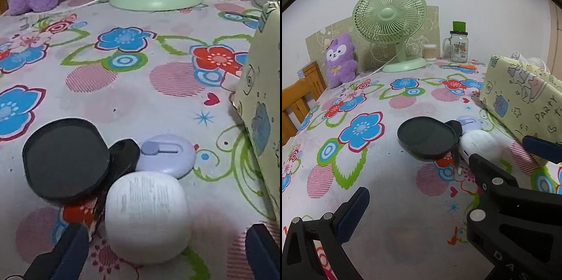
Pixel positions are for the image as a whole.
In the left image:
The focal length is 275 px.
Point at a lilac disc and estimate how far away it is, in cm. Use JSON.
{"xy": [167, 155], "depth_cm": 17.5}
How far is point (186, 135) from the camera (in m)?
0.203
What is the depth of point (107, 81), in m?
0.254
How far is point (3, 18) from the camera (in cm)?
44.8
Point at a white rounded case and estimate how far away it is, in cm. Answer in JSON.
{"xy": [147, 217], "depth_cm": 13.2}
